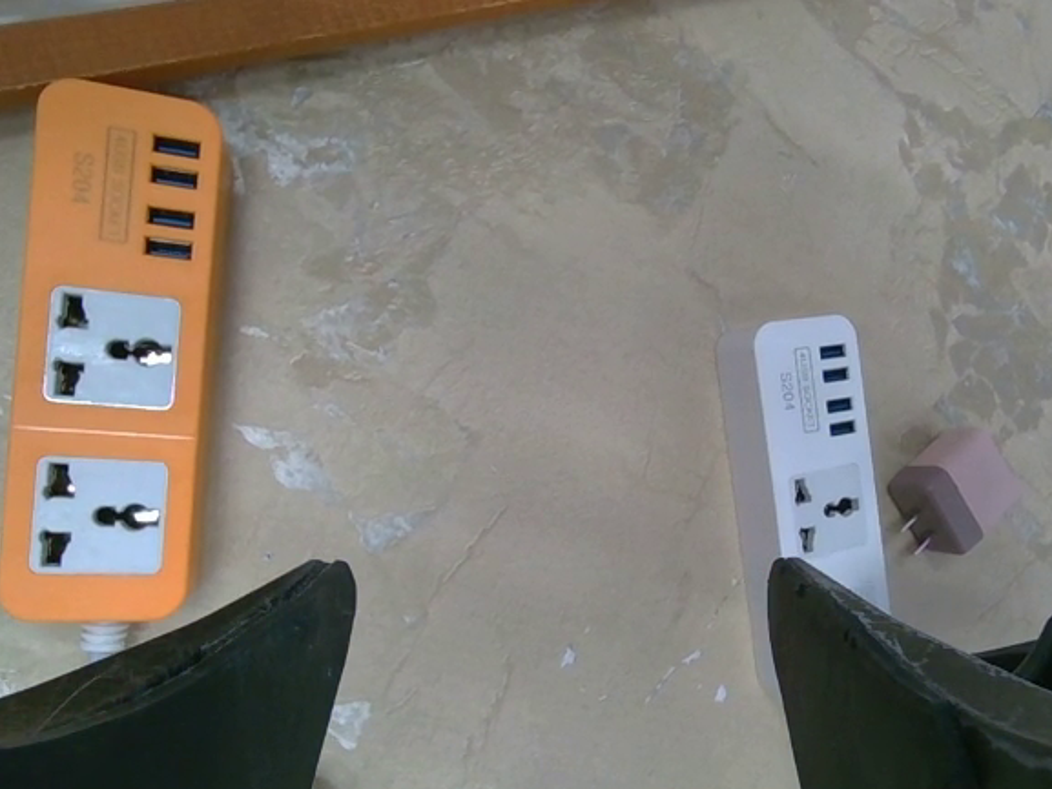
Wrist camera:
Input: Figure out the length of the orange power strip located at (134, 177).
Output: 157mm.
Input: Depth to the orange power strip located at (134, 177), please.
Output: 230mm.
